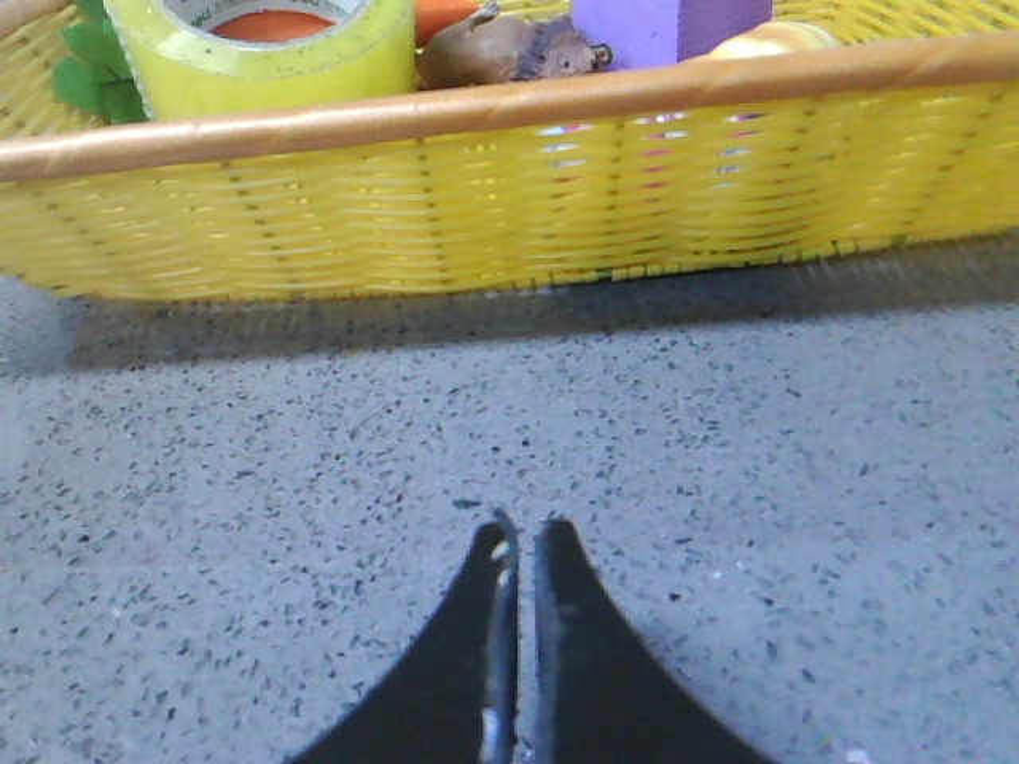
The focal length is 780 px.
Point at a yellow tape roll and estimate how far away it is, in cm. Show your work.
Pixel: (193, 72)
Opposite edges: (129, 59), (413, 59)
Apparent size = 413 - 129 = 284 px
Real size: about 9.9 cm
Depth = focal length * real size / apparent size = 780 * 9.9 / 284 = 27.2 cm
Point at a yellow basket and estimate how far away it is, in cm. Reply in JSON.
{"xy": [694, 166], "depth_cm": 19.1}
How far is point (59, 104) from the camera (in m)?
0.297
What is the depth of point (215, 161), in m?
0.176
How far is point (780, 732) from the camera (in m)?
0.137
